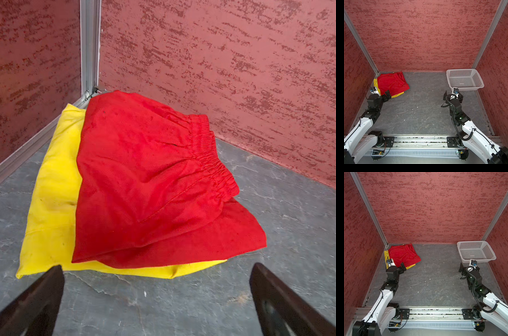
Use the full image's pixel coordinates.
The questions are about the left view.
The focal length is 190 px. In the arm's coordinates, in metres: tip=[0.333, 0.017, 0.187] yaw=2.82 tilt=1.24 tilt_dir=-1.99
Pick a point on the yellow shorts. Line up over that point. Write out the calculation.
Yellow shorts: pixel (52, 204)
Where the gripper would land: (113, 323)
Offset right in the picture ≈ -0.102 m
Offset up in the picture ≈ 0.117 m
Picture right, in the arm's axes = (cos(yaw), sin(yaw)) = (cos(2.82), sin(2.82)) = (-0.949, 0.316)
Picture up, in the arm's axes = (-sin(yaw), cos(yaw)) = (-0.316, -0.949)
Move = offset right × picture right + offset up × picture up = -0.102 × (-0.949, 0.316) + 0.117 × (-0.316, -0.949) = (0.060, -0.143) m
Target = tip + move = (0.333, 0.017) + (0.060, -0.143) = (0.393, -0.126) m
Distance to move = √(0.060² + (-0.143)²) = 0.155 m
Already lined up (within 0.02 m)? 0.155 ≥ 0.02, so no
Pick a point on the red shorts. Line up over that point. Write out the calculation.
Red shorts: pixel (145, 180)
Where the gripper would land: (113, 323)
Offset right in the picture ≈ 0.019 m
Offset up in the picture ≈ 0.155 m
Picture right, in the arm's axes = (cos(yaw), sin(yaw)) = (cos(2.82), sin(2.82)) = (-0.949, 0.316)
Picture up, in the arm's axes = (-sin(yaw), cos(yaw)) = (-0.316, -0.949)
Move = offset right × picture right + offset up × picture up = 0.019 × (-0.949, 0.316) + 0.155 × (-0.316, -0.949) = (-0.067, -0.141) m
Target = tip + move = (0.333, 0.017) + (-0.067, -0.141) = (0.266, -0.124) m
Distance to move = √((-0.067)² + (-0.141)²) = 0.156 m
Already lined up (within 0.02 m)? 0.156 ≥ 0.02, so no
